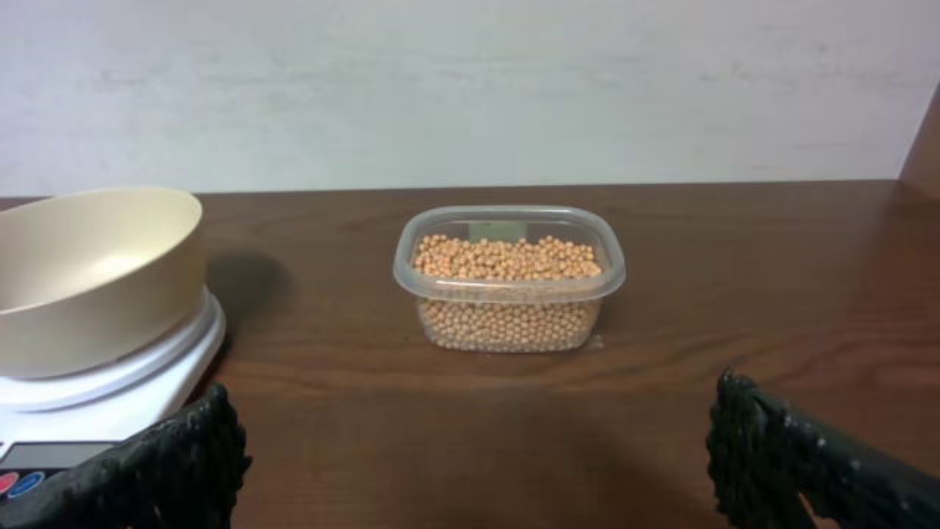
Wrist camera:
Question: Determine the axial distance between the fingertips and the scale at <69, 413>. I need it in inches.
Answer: 5.8

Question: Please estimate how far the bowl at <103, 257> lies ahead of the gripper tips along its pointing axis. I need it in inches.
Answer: 10.6

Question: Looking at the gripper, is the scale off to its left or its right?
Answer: left

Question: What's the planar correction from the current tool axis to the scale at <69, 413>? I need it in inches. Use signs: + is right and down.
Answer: [-9.4, 5.1]

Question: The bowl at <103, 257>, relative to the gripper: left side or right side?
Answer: left

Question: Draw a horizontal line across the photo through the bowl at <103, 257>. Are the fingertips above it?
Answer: no

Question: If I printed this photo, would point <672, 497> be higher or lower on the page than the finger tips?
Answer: lower

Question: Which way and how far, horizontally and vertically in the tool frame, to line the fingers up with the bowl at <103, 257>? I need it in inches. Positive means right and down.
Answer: [-11.4, 3.2]

